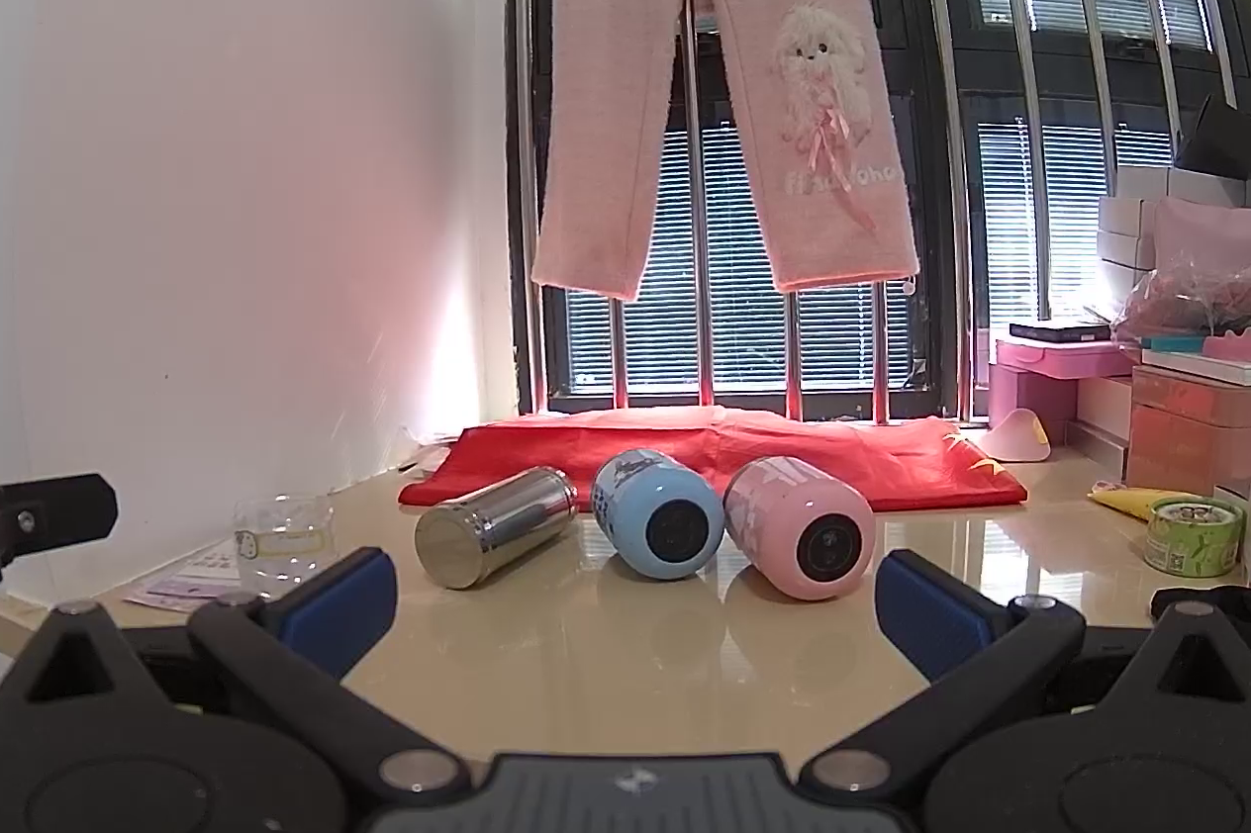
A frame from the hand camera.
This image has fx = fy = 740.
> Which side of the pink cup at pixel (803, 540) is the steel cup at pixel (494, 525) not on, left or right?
right
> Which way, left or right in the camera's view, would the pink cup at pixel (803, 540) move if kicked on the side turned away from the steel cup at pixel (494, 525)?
left
